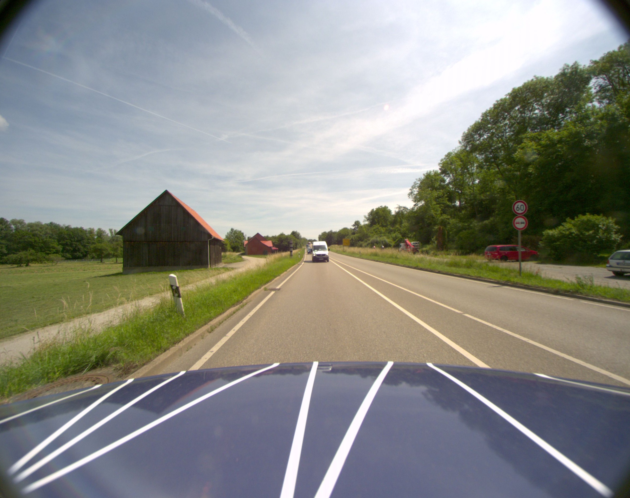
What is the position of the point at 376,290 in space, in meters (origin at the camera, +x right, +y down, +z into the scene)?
(2.36, 1.51, 8.68)

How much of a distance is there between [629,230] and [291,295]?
35.2m

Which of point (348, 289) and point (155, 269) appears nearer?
point (348, 289)

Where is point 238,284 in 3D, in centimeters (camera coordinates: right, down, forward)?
(-298, 127, 842)

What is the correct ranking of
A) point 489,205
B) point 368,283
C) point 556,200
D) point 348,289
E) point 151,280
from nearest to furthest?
point 348,289, point 368,283, point 151,280, point 556,200, point 489,205

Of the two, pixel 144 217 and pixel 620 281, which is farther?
pixel 144 217

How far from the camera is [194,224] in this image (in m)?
30.5

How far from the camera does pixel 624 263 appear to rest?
1150 cm

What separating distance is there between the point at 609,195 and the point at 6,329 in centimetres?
4386

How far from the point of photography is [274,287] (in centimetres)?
1008

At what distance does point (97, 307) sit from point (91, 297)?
4.48 m

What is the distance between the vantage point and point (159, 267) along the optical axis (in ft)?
96.6

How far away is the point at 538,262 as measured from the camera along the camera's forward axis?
20.0m

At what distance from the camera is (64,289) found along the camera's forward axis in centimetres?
1834

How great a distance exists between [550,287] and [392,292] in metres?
4.97

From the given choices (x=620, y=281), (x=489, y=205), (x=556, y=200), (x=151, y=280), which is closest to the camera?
(x=620, y=281)

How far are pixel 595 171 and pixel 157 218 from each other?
5133cm

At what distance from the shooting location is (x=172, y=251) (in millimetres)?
29883

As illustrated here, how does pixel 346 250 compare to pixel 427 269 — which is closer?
pixel 427 269

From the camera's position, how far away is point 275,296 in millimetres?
8081

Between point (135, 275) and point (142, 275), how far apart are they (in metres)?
0.89

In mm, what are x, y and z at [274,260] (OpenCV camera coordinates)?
(-4613, 946, 24373)

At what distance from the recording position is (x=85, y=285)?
2042cm
